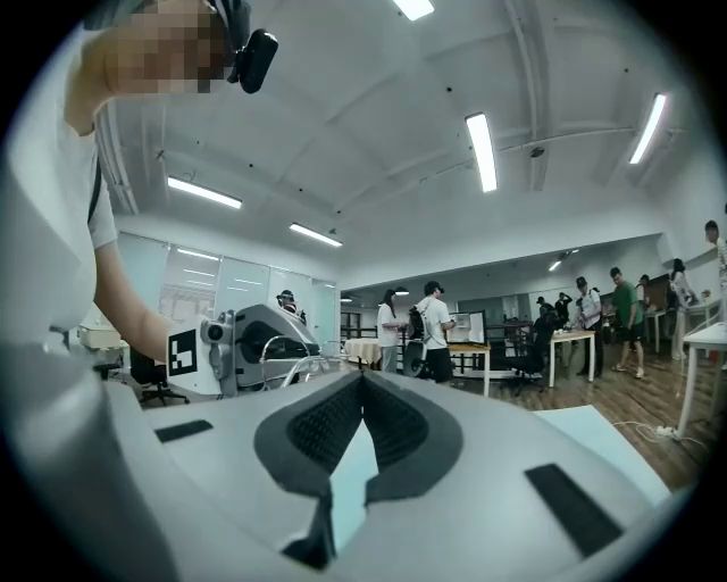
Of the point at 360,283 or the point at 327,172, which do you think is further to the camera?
the point at 360,283

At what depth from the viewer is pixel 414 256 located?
3898 mm

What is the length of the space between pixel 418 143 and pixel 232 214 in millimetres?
4187

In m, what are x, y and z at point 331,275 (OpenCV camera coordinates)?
(-0.988, -0.371, 5.253)

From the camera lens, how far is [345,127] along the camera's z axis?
1952 millimetres

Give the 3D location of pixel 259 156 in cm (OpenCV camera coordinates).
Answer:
(-176.7, -224.7, 224.0)

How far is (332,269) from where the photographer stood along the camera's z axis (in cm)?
530.3

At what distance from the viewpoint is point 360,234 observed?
4774 millimetres

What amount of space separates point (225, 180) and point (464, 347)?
5.074m

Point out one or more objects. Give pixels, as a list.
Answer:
- glasses (297,366)

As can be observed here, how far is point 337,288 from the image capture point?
539.5 cm

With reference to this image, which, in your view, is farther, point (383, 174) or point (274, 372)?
point (383, 174)

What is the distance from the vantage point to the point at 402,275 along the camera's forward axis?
13.263 ft

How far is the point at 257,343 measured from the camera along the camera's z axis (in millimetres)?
184

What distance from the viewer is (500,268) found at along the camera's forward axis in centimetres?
481.3

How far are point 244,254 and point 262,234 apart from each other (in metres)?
0.686

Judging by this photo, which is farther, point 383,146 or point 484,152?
point 383,146

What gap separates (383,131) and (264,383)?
305.7cm
